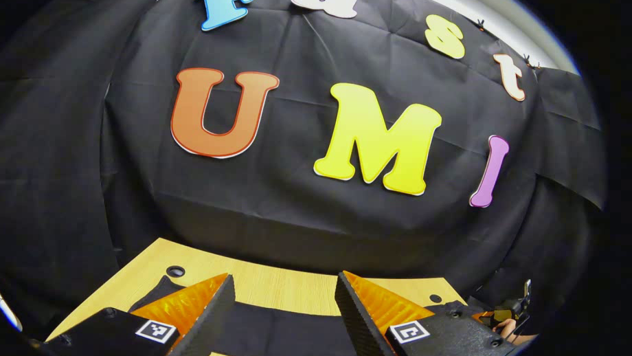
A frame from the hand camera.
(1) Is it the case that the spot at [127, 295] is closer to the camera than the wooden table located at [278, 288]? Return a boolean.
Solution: True
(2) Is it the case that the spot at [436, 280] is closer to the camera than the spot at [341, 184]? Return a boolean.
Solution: False
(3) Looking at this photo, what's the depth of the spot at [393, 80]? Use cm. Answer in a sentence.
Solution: Its depth is about 57.8 centimetres.
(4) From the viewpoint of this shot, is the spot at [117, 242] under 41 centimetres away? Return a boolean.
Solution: False
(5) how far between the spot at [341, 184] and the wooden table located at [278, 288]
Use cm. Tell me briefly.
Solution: Looks like 37.2 centimetres.
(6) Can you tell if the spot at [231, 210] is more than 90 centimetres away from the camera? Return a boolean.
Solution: False
